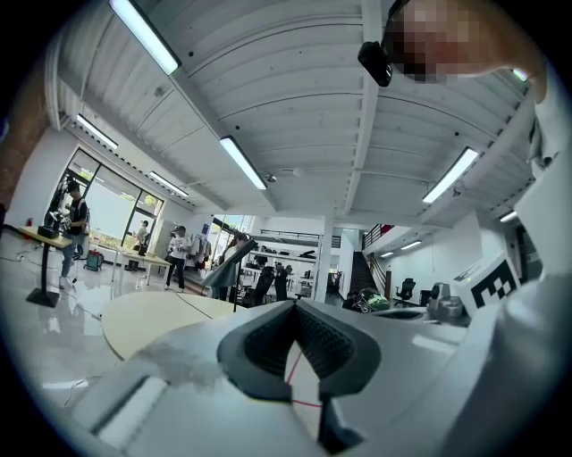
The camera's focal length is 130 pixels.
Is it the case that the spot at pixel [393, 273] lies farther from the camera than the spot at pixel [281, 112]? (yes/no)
yes
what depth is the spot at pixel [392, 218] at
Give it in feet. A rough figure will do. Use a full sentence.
The distance from the camera to the spot at pixel [392, 218] is 8 ft.
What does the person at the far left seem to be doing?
Standing and working at a table
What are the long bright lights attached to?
The ceiling
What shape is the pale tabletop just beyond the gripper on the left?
It has a rounded, curved edge, like a circle or oval.
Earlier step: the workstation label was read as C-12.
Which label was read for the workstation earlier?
C-12
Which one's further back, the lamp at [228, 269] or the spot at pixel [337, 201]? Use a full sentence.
Of the pair the lamp at [228, 269] and the spot at pixel [337, 201], the one farther out is the spot at pixel [337, 201].
